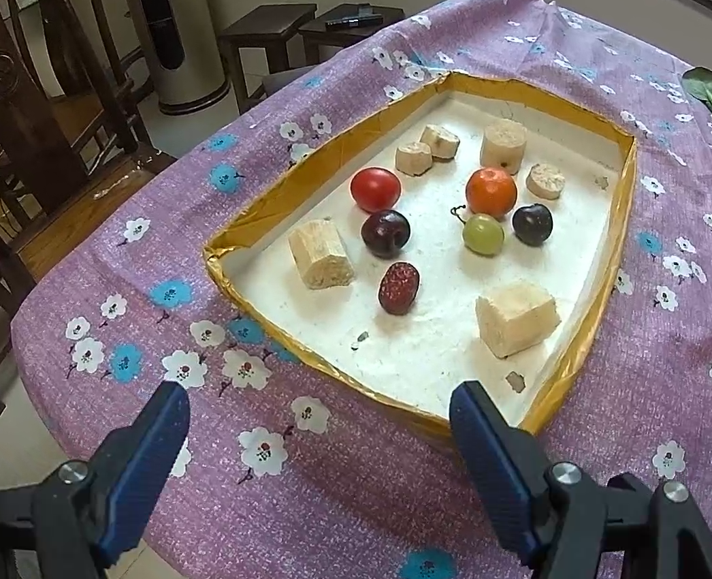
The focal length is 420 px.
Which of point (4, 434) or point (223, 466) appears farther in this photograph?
point (4, 434)

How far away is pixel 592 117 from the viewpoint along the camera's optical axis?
290 mm

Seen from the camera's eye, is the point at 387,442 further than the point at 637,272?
No

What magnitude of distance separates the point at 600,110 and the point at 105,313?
0.489 meters

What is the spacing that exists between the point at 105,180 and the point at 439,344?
818mm

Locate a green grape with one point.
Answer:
(482,234)

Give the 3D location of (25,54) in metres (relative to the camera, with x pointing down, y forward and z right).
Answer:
(-0.815, 0.932, -1.125)

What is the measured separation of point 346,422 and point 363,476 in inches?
1.10

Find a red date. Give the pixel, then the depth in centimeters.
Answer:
(399, 289), 22.3 centimeters

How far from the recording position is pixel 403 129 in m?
0.331

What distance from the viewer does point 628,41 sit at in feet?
1.695

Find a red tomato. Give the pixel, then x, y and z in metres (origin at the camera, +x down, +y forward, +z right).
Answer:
(374, 189), at (-0.064, 0.261, 0.012)

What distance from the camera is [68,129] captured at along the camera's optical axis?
90.4cm

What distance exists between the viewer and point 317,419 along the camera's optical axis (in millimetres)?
195

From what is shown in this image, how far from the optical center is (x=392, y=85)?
0.375 metres

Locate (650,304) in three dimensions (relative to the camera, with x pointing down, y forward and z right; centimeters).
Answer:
(1.2, 23.3, 20.1)

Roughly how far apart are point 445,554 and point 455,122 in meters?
0.328

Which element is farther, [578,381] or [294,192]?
[294,192]

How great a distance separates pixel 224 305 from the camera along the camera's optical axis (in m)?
0.229

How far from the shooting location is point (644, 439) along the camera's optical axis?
0.182 meters

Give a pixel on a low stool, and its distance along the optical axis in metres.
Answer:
[270, 25], 1.237 metres
